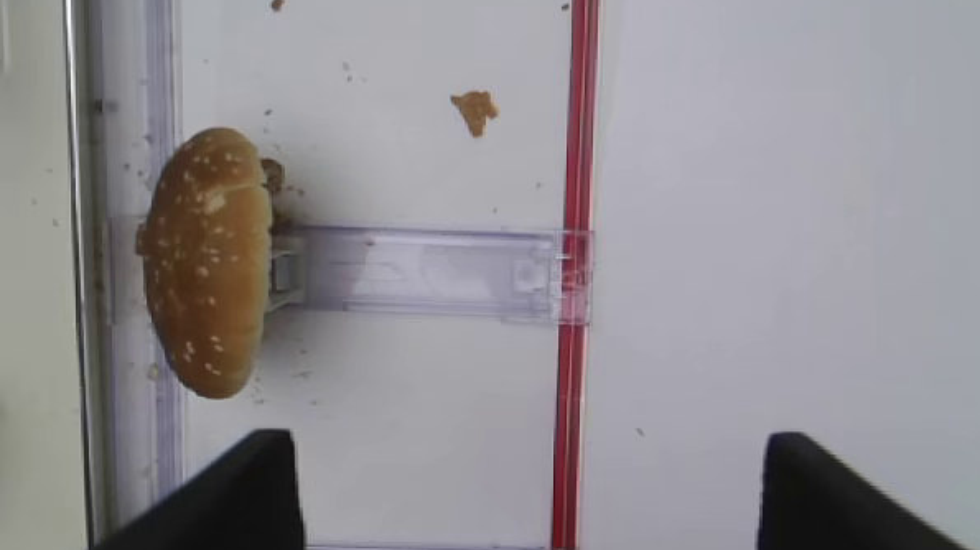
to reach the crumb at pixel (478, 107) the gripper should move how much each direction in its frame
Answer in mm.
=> left: 19 / up: 18 / forward: 217
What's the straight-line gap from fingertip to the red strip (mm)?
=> 228
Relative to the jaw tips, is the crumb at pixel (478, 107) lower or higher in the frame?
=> higher
